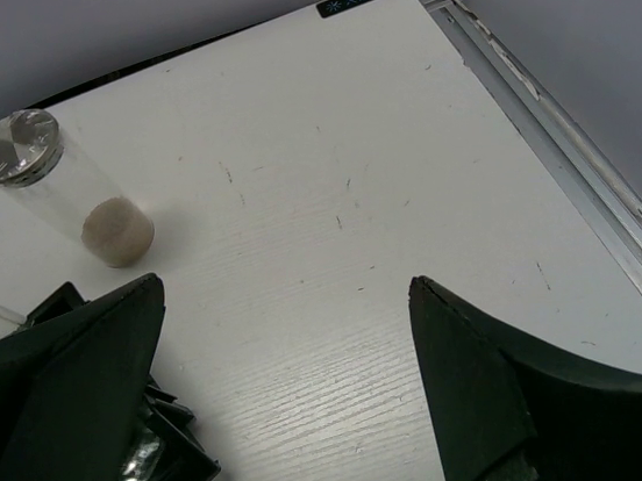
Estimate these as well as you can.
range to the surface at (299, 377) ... 36.0 centimetres.
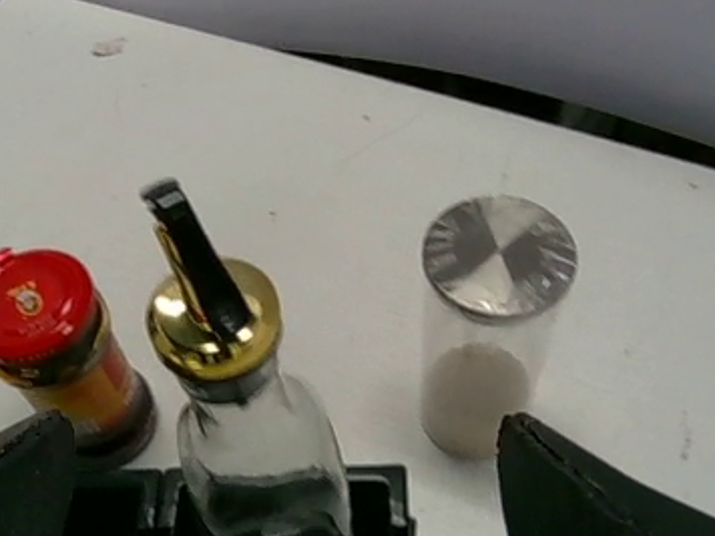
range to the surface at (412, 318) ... 52.4 centimetres.
